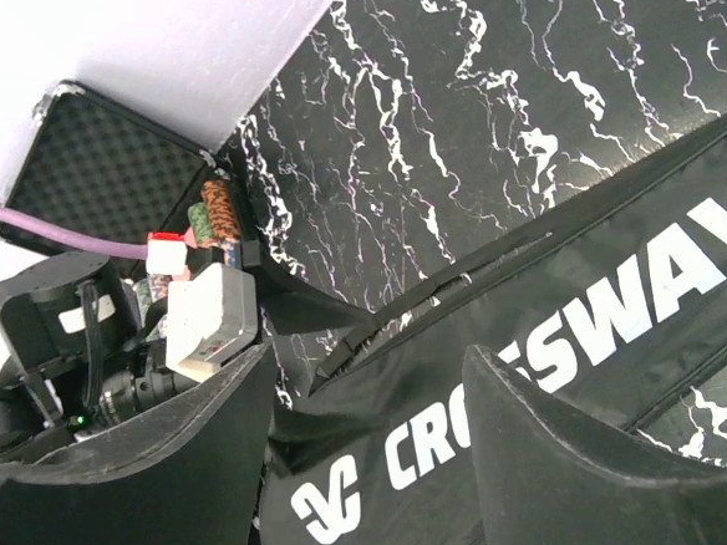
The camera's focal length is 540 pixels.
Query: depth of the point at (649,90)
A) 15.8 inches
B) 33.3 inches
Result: A)
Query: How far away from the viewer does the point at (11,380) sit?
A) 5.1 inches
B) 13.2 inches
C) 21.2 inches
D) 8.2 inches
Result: B)
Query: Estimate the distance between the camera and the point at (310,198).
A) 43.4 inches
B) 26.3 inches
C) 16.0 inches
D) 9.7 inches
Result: B)
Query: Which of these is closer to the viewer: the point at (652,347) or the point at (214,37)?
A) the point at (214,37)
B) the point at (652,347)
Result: B)
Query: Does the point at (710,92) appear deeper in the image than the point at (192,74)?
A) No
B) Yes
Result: A)
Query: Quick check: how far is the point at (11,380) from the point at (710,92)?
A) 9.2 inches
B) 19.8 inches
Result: B)
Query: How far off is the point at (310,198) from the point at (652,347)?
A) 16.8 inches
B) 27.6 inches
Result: A)
